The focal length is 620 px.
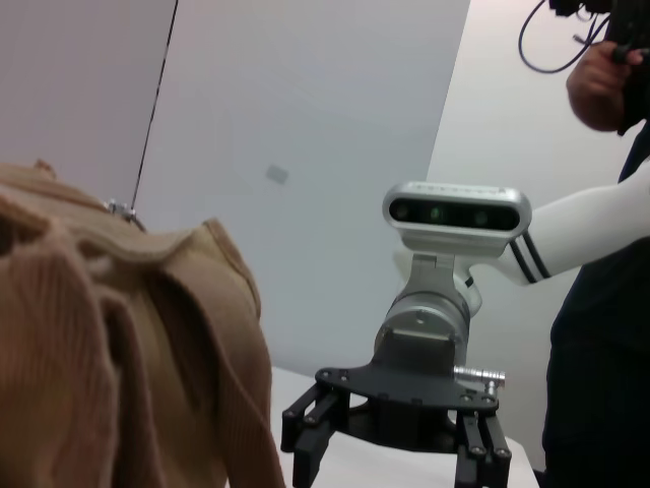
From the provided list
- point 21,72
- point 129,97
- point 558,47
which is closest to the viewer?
point 21,72

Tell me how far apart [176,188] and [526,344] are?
1.235 metres

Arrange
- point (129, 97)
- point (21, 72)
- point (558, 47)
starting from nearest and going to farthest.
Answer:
point (21, 72), point (129, 97), point (558, 47)

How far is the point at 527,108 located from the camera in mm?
1653

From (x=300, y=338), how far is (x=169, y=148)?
34.1cm

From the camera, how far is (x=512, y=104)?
5.433 ft

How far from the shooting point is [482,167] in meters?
1.684

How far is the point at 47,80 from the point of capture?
60.8 cm

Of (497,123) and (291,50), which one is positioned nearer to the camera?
(291,50)

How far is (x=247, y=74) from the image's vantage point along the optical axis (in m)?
0.883

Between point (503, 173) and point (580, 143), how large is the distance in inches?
8.16

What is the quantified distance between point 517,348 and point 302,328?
105.7 cm

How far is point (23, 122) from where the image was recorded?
592mm

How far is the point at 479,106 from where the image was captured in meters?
1.665

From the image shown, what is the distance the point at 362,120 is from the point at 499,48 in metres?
0.942

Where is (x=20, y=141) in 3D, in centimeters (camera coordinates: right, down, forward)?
(-28.3, -10.0, 59.5)

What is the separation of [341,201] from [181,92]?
0.919 feet

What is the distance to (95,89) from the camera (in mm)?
707

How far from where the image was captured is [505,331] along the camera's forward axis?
178.8cm

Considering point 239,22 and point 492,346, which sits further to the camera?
point 492,346

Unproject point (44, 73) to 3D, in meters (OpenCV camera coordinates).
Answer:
(-0.264, -0.167, 0.602)

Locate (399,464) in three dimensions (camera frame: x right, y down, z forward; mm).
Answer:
(88, 235, 672)

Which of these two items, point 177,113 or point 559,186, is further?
point 559,186
